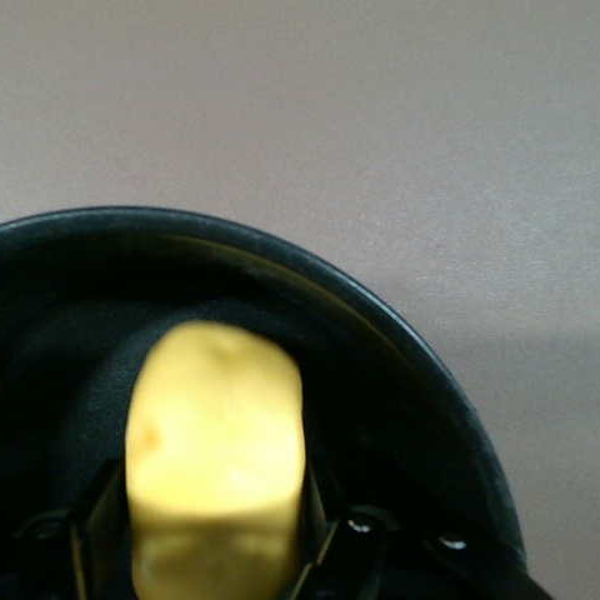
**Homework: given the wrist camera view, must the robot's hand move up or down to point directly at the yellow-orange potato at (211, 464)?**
Up

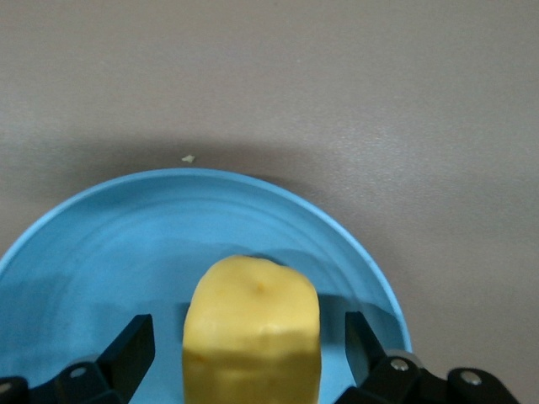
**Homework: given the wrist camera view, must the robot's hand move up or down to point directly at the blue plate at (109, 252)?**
Up

